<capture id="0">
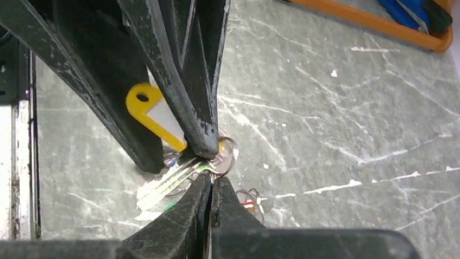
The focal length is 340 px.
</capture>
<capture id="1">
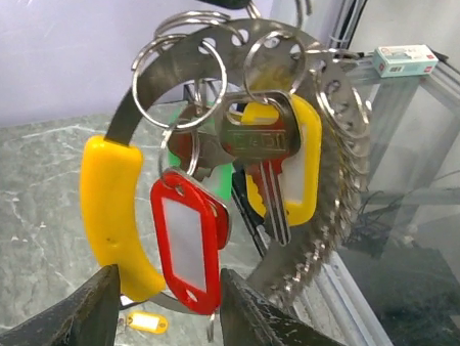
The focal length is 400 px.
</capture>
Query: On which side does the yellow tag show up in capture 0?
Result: left
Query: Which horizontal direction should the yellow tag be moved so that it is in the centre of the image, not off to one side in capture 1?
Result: right
